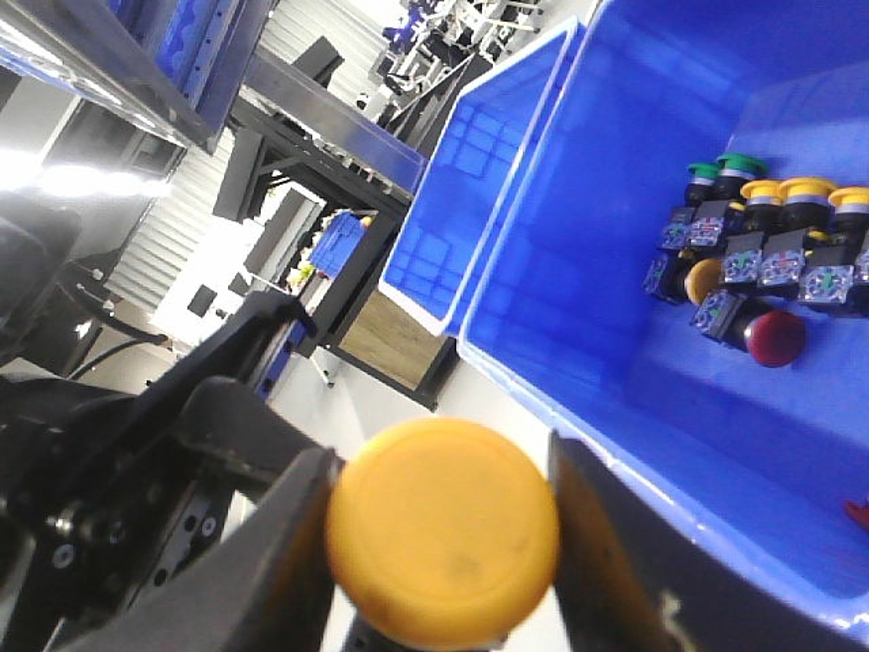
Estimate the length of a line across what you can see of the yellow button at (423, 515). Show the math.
True size ≈ 3.6 cm
Endpoints: (361, 453), (525, 616)
Size in pixels = √((525 - 361)² + (616 - 453)²) = 231 px
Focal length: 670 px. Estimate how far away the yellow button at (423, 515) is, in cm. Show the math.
Distance = focal length × true size / size in pixels = 670 × 3.6 / 231 = 10.4 cm
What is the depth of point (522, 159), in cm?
61.0
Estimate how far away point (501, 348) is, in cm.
57.4
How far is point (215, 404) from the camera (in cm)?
18.0
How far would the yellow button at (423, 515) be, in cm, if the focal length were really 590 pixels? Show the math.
Distance = focal length × true size / size in pixels = 590 × 3.6 / 231 = 9.2 cm
